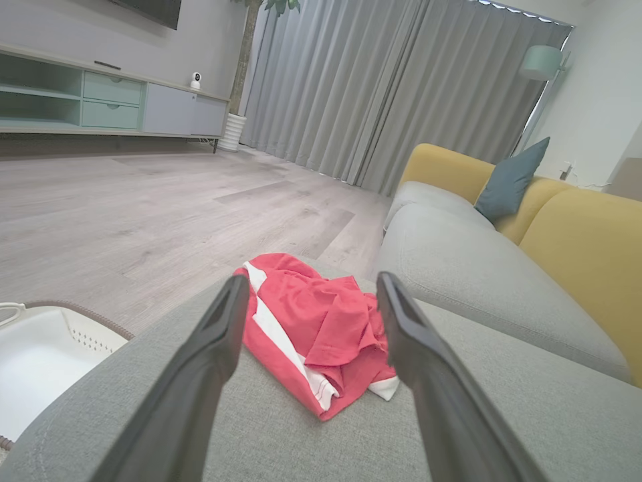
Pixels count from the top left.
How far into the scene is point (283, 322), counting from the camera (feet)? 1.1
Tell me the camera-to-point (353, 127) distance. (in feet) 12.4
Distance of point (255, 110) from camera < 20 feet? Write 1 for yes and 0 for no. 1
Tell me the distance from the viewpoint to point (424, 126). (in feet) 11.9
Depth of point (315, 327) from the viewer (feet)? 1.1
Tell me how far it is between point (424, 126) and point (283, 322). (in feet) 12.3
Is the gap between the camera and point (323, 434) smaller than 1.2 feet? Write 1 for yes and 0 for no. 1
